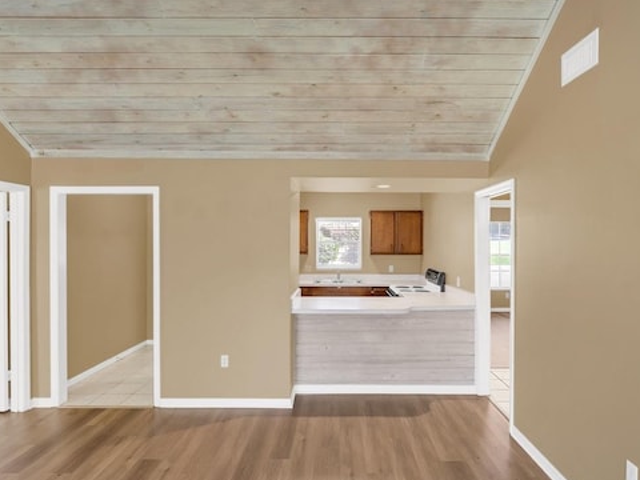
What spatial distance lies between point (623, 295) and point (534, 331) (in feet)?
3.36

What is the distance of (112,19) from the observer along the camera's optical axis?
274cm

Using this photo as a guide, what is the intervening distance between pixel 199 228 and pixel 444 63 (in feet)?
8.31

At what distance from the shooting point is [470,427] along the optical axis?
11.3 feet

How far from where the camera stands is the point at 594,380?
89.7 inches

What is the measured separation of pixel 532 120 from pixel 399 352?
249cm

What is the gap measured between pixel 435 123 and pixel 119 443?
142 inches

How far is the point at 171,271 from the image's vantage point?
13.0 ft

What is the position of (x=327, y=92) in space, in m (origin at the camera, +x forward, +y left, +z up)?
(3.22, -0.06, 1.14)

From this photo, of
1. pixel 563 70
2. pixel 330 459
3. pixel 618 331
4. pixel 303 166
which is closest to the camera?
pixel 618 331

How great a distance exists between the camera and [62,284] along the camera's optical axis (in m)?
4.07

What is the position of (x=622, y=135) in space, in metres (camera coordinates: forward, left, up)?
(2.05, -1.54, 0.53)

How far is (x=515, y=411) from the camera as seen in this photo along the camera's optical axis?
128 inches

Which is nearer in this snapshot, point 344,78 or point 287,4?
point 287,4

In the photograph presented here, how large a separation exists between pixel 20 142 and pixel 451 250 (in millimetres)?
4799

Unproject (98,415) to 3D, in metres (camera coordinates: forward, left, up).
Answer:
(3.84, 1.99, -1.58)

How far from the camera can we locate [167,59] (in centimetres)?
298

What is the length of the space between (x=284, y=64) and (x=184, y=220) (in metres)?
1.76

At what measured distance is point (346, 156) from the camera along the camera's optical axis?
12.8ft

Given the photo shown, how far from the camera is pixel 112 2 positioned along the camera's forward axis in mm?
2635

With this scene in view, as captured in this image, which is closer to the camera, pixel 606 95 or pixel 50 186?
pixel 606 95

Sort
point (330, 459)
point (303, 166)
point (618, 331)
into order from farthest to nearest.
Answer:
point (303, 166), point (330, 459), point (618, 331)

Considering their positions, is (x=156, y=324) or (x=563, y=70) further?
(x=156, y=324)
